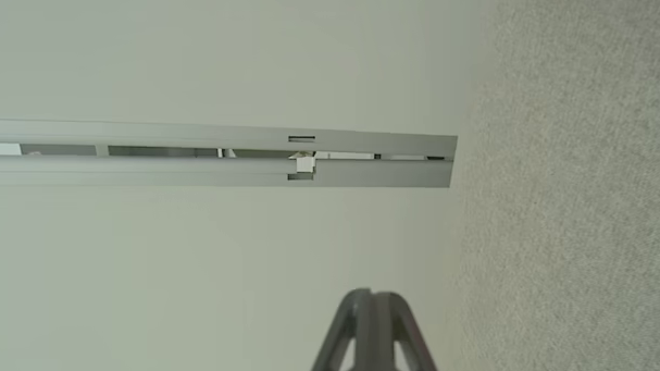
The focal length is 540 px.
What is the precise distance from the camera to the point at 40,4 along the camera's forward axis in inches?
22.01

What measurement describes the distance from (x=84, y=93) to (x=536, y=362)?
52.8cm

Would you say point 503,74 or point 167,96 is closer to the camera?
point 503,74

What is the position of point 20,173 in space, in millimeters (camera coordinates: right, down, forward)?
(-344, -12, 614)

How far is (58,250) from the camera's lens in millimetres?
654

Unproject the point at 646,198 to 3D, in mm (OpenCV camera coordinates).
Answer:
(106, 4, 177)

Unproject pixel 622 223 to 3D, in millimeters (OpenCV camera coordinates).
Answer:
(105, 13, 189)

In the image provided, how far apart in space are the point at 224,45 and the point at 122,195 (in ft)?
0.688

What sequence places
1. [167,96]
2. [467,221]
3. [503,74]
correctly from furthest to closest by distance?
[167,96] > [467,221] > [503,74]

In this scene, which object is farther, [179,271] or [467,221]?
[179,271]

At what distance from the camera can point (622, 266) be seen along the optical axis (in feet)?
0.615

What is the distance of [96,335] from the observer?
0.703m

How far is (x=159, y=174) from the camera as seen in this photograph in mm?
640

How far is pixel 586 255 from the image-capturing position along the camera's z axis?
210mm

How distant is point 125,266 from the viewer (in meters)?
0.667

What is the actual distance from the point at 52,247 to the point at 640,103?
2.136ft

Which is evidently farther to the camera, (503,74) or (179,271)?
(179,271)

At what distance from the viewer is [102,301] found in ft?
2.254

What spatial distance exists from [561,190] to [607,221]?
3.6 cm

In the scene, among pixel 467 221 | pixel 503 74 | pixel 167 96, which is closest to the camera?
pixel 503 74

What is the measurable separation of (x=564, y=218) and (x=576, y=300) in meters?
0.037

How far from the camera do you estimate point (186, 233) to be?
2.177 ft

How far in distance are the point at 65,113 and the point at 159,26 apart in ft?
0.454
